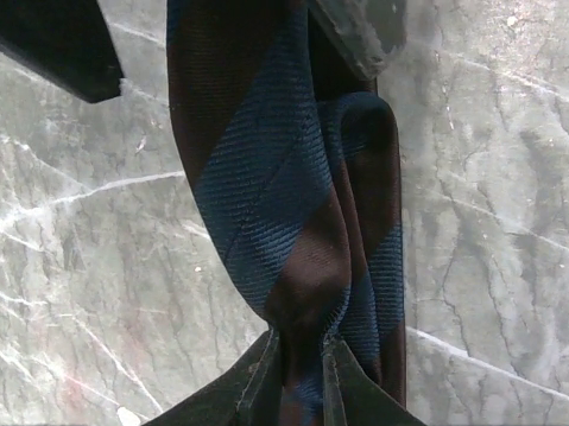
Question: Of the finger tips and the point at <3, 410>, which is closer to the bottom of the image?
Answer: the point at <3, 410>

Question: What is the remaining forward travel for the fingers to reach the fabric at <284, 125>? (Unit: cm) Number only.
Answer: 2.0

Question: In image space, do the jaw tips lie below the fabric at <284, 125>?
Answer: yes

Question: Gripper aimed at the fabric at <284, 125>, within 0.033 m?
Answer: no

